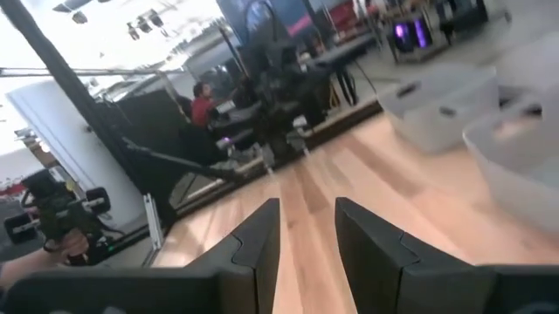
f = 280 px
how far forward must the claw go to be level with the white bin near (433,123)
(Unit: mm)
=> 318 millimetres
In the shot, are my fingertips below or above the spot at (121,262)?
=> above
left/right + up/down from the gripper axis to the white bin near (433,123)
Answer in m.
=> right 0.22 metres, down 0.04 metres
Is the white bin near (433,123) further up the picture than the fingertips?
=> yes
